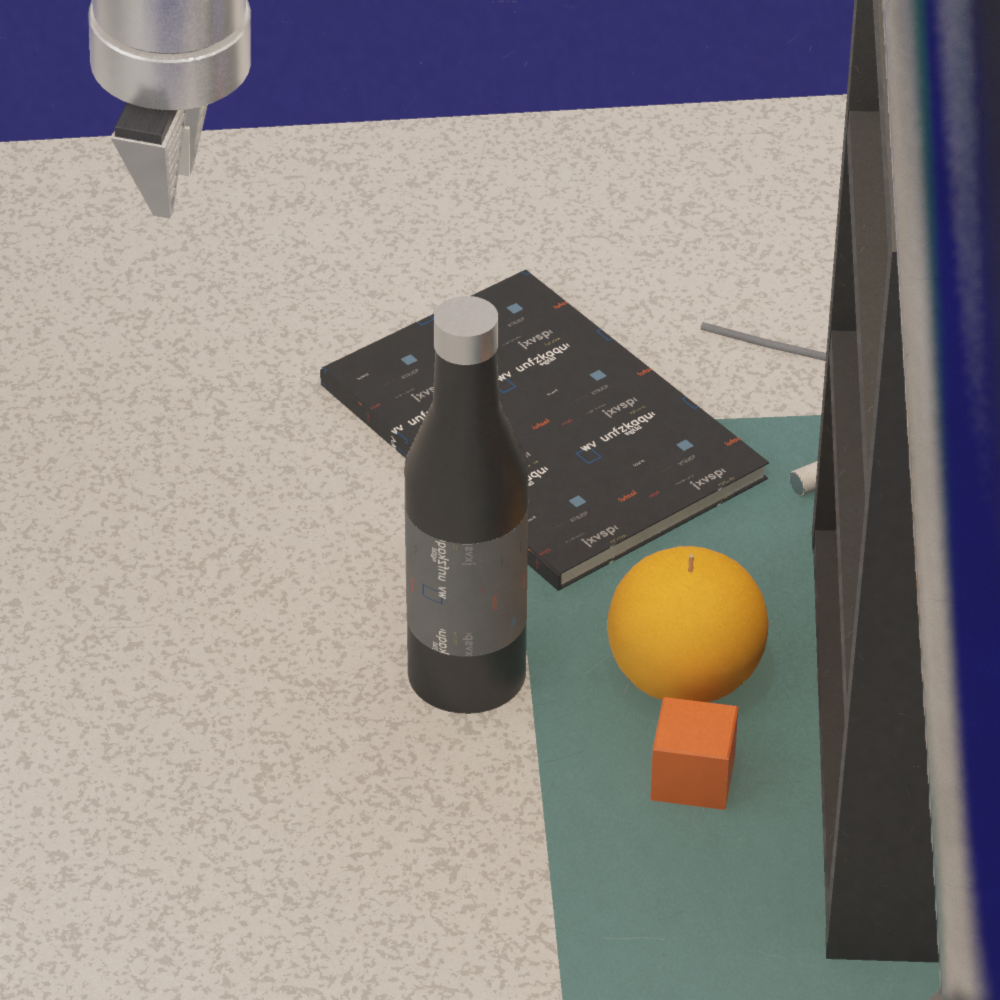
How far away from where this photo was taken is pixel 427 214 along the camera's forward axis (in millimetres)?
2174

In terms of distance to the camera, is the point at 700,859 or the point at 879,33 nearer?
the point at 879,33

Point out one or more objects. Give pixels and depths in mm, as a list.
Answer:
- block (694, 753): 1796 mm
- bottle (466, 525): 1783 mm

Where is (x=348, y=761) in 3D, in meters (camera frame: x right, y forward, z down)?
(-0.075, 1.843, 0.129)

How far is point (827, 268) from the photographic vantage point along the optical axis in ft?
7.013

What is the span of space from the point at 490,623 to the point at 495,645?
0.054ft

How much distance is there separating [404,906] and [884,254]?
1.259 feet

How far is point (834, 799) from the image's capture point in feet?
5.910

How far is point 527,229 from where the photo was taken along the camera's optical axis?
85.19 inches

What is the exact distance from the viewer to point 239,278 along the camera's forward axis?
2129 mm

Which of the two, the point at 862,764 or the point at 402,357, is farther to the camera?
the point at 402,357

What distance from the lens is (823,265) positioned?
214.0 cm

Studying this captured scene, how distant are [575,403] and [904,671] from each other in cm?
44.7

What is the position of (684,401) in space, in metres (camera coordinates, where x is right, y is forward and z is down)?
(0.100, 2.030, -0.054)

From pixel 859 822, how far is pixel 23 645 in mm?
466

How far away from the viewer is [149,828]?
180.8cm

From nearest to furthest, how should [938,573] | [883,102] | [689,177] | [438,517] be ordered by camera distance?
[938,573] → [883,102] → [438,517] → [689,177]

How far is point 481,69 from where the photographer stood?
3694mm
